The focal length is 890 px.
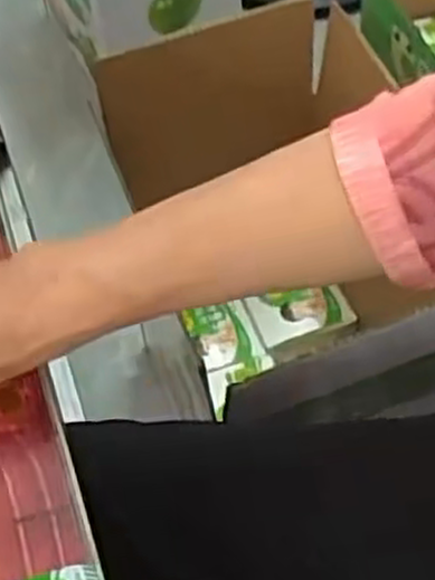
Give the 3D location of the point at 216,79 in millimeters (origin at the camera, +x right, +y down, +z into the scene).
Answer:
(-1, -191, 810)

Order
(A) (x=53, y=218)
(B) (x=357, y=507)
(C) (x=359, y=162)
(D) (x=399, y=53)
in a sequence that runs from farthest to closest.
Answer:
(A) (x=53, y=218)
(D) (x=399, y=53)
(B) (x=357, y=507)
(C) (x=359, y=162)

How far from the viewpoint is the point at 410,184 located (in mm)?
368

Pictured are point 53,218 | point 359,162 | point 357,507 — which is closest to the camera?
point 359,162

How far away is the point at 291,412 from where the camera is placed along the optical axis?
0.70 metres

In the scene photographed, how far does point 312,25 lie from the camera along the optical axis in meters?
0.81

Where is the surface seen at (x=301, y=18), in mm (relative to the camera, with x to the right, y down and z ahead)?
(74, -240, 796)

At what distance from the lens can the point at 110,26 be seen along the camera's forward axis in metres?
1.22

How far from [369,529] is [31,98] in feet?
3.59

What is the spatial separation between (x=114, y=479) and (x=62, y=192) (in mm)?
962

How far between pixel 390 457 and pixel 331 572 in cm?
6.8

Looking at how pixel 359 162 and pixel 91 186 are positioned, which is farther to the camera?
pixel 91 186

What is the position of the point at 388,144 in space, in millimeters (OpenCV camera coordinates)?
(70, -60, 370)

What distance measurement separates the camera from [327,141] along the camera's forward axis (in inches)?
15.47

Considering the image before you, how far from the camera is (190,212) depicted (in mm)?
400

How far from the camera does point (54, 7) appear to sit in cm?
145.0

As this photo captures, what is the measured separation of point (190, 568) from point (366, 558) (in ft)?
0.29

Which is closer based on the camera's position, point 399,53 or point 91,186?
point 399,53

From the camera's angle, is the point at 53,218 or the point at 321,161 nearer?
the point at 321,161

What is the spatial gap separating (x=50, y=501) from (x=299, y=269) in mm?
157

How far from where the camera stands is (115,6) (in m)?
1.20

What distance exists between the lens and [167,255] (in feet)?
1.30

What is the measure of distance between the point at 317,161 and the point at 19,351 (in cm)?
15.7
